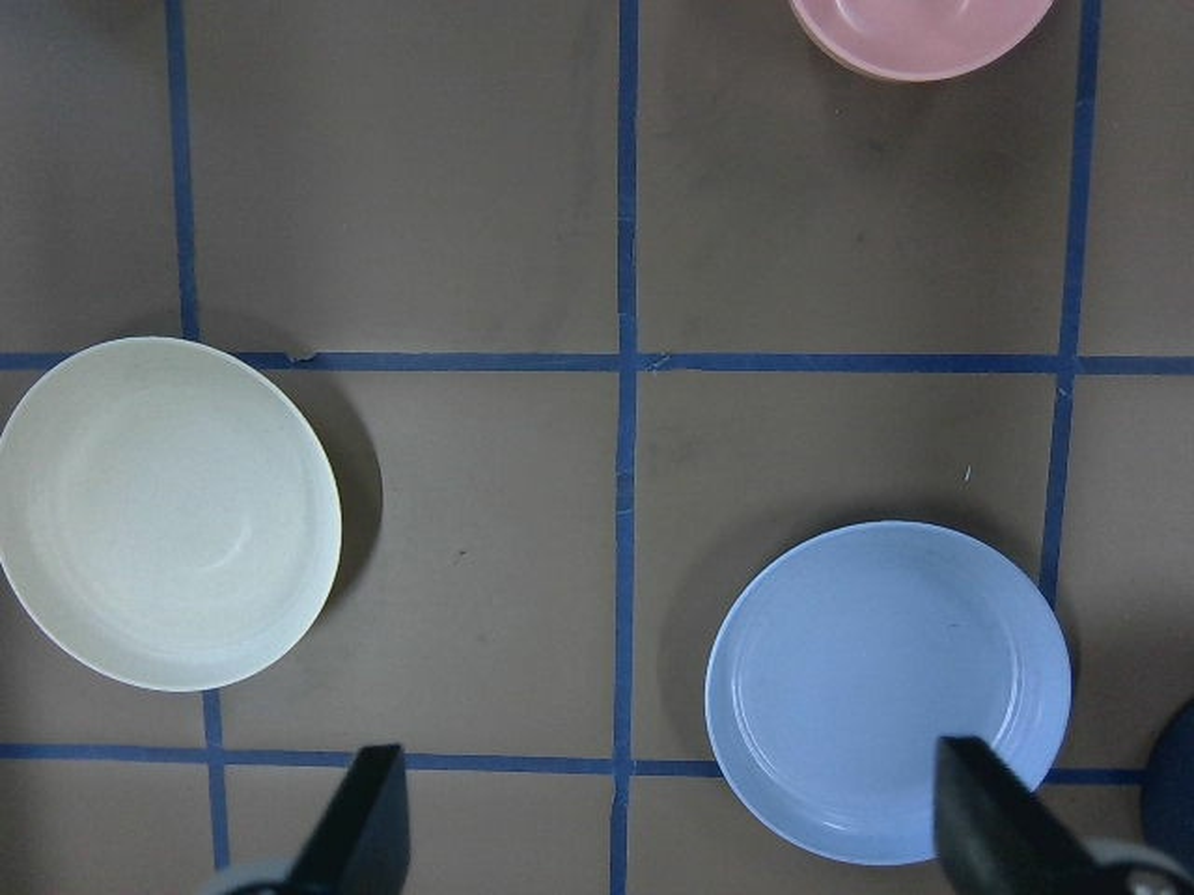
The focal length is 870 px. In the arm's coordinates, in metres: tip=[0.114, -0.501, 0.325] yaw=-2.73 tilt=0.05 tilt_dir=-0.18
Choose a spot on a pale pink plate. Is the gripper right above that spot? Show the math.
Pale pink plate: pixel (885, 38)
Where the gripper would land: (649, 500)
Offset right in the picture: about 0.127 m
Offset up in the picture: about 0.240 m
Picture right, in the arm's axes = (cos(yaw), sin(yaw)) = (cos(-2.73), sin(-2.73)) = (-0.916, -0.400)
Picture up, in the arm's axes = (-sin(yaw), cos(yaw)) = (0.400, -0.916)
Move = offset right * picture right + offset up * picture up = 0.127 * (-0.916, -0.400) + 0.240 * (0.400, -0.916) = (-0.020, -0.271) m
Target = tip + move = (0.114, -0.501) + (-0.020, -0.271) = (0.094, -0.772) m
Length of the move = sqrt((-0.020)^2 + (-0.271)^2) = 0.272 m
Lined up (within 0.02 m)? 0.272 >= 0.02, so no
